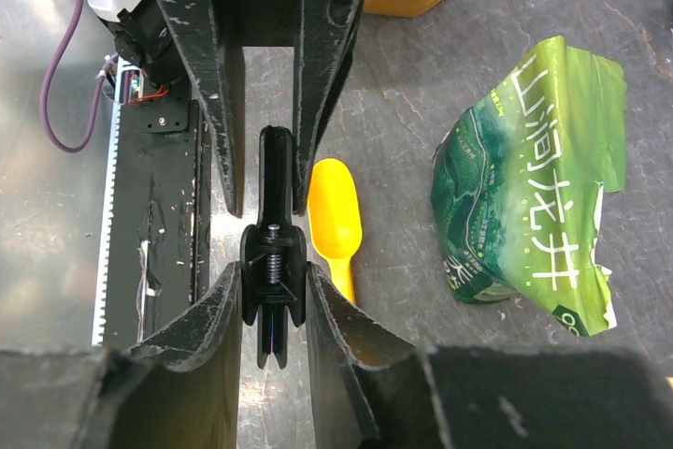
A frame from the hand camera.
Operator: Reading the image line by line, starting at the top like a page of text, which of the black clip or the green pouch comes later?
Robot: the black clip
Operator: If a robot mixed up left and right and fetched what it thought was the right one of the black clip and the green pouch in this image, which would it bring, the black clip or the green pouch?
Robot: the black clip
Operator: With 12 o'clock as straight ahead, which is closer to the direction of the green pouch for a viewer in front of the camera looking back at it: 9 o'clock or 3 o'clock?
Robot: 9 o'clock
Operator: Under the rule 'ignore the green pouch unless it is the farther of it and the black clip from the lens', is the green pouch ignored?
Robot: no
